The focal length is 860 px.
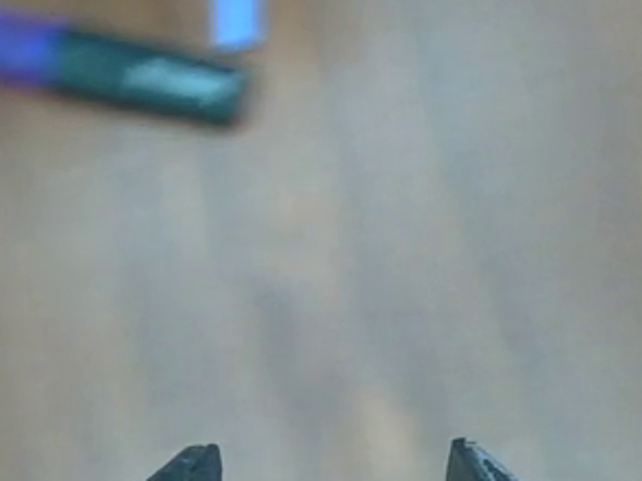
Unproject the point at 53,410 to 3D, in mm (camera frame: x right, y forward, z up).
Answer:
(-103, 325, -65)

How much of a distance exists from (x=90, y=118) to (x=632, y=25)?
21.0cm

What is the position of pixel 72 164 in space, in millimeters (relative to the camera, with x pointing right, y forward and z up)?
(-96, 339, 29)

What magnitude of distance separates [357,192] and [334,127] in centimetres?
2.7

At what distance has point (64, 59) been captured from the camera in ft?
1.080

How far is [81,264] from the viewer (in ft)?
1.093

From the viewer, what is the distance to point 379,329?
32.2 centimetres

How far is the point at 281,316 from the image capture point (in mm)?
325

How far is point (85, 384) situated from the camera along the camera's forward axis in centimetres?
32.6

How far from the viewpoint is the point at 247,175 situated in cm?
33.4

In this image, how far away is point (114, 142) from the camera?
1.114 feet

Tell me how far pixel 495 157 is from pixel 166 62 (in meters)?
0.127

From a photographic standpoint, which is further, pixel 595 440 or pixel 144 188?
pixel 144 188

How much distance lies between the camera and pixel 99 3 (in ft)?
1.144

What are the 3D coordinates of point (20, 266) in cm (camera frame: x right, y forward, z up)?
(-11.6, 33.5, -1.1)

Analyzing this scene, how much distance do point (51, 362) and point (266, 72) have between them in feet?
0.454

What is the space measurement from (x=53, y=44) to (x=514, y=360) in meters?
0.207

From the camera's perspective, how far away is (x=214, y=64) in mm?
330

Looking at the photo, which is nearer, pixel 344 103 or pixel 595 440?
pixel 595 440

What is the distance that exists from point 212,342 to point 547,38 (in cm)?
17.2

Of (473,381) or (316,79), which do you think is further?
(316,79)
